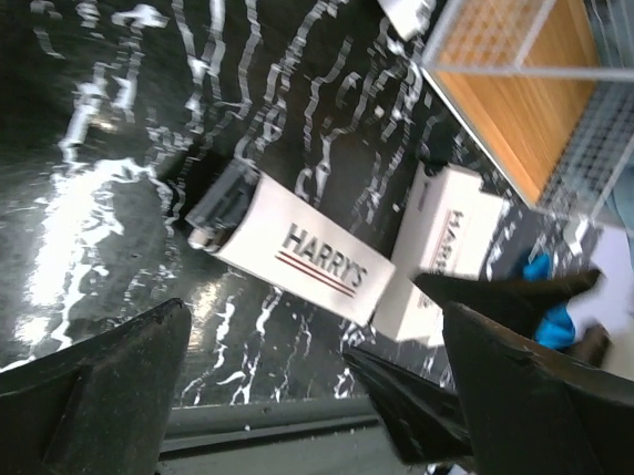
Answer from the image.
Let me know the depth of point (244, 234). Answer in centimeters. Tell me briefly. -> The estimated depth of point (244, 234) from the camera is 24.7 centimeters.
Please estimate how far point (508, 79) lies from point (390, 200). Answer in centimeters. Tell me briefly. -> The distance of point (508, 79) from point (390, 200) is about 17.0 centimeters.
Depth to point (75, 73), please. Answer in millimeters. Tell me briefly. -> Relative to the camera, point (75, 73) sits at a depth of 206 millimeters.
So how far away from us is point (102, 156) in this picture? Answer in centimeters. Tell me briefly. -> Point (102, 156) sits 22.4 centimeters from the camera.
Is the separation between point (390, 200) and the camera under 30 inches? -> Yes.
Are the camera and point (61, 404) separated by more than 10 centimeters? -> No.
